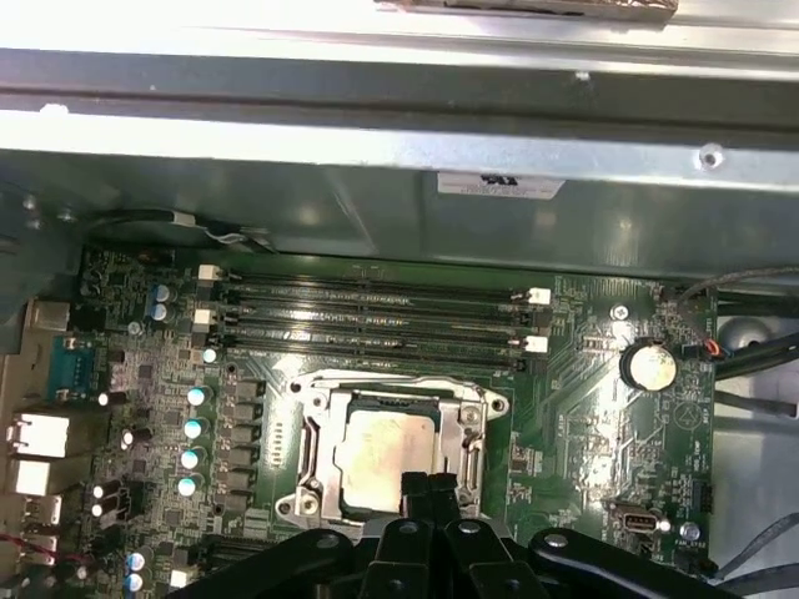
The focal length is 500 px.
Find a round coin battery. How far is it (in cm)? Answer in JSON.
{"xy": [648, 365], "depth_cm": 21.8}
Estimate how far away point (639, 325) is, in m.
0.225
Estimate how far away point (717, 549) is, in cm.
22.8
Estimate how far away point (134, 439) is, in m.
0.224
